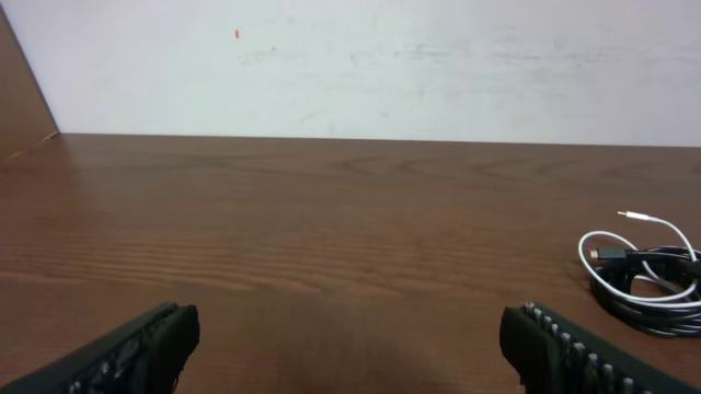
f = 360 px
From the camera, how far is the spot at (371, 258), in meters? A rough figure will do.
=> 0.36
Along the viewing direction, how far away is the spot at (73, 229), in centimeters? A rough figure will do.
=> 39
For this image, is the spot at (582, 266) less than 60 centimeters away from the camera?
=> Yes.
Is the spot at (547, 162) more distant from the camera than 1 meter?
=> No.
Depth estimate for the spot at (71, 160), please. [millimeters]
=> 536
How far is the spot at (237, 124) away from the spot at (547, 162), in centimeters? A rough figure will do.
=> 51
